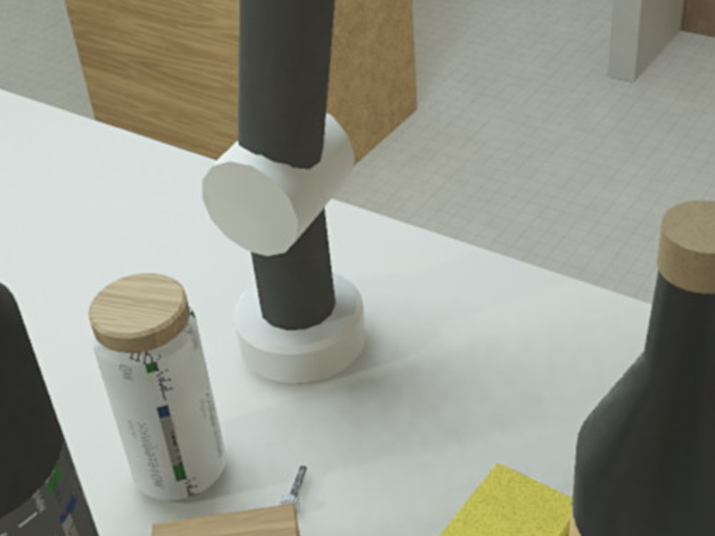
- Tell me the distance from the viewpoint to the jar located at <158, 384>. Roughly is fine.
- 61 cm.
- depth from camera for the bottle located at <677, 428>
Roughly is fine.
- 40 cm.
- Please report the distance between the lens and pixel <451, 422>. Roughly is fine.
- 71 cm.
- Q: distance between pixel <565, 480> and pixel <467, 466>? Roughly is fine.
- 6 cm.
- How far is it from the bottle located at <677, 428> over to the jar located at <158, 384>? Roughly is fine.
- 31 cm.
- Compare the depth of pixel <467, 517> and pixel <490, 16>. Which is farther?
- Pixel <490, 16>.
